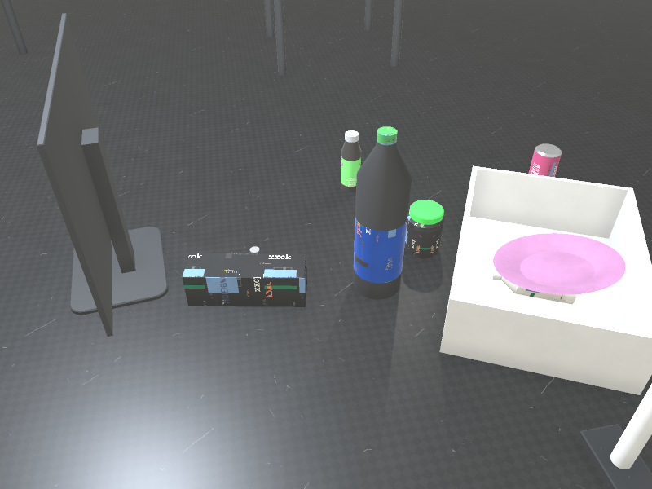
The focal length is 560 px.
<question>Would you say point (435, 50) is behind the bottle @ (350, 161), depth-wise, from the camera's view? Reply YES or NO.</question>
<answer>YES</answer>
<question>Would you say the monitor @ (93, 199) is behind the jar @ (424, 229), depth-wise, from the camera's view? Reply YES or NO.</question>
<answer>NO</answer>
<question>Would you say the plate @ (559, 263) is behind point (579, 170), depth-wise, from the camera's view? Reply YES or NO.</question>
<answer>NO</answer>
<question>Would you say point (292, 245) is behind point (207, 164), depth-wise, from the camera's view? Reply YES or NO.</question>
<answer>NO</answer>
<question>Would you say point (363, 104) is behind point (469, 320), depth-wise, from the camera's view? Reply YES or NO.</question>
<answer>YES</answer>
